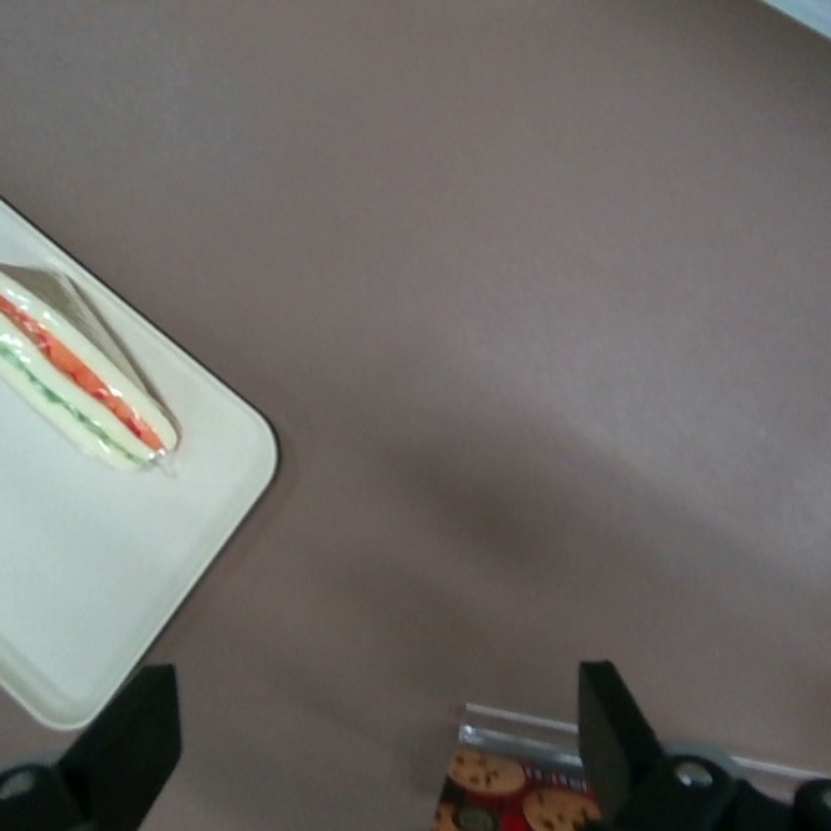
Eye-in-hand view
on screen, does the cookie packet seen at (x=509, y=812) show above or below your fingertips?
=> Below.
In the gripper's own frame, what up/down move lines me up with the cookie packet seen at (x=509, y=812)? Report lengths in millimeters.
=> 164 millimeters down.
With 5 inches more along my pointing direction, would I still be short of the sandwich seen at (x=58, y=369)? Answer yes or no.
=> Yes.
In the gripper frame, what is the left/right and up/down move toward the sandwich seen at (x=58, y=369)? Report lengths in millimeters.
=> 223 millimeters left, then 57 millimeters up.
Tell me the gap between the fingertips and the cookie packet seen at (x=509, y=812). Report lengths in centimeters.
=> About 24.6 centimeters.
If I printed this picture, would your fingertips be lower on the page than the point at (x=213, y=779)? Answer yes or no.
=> No.
